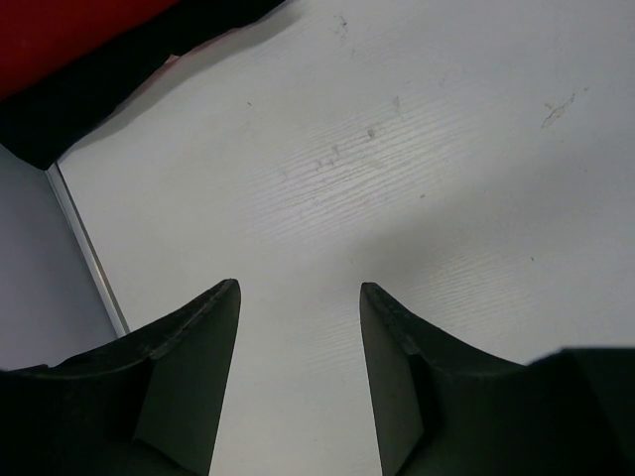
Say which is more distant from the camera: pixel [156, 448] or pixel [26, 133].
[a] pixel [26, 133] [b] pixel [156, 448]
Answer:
[a] pixel [26, 133]
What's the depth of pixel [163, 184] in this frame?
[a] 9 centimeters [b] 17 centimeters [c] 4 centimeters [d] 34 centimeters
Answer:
[d] 34 centimeters
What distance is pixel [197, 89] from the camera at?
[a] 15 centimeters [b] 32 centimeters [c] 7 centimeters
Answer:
[b] 32 centimeters
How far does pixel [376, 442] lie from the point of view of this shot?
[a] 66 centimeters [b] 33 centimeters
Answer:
[b] 33 centimeters
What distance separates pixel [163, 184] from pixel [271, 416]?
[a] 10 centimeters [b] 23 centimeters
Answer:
[b] 23 centimeters
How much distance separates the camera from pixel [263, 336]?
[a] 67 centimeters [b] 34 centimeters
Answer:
[b] 34 centimeters
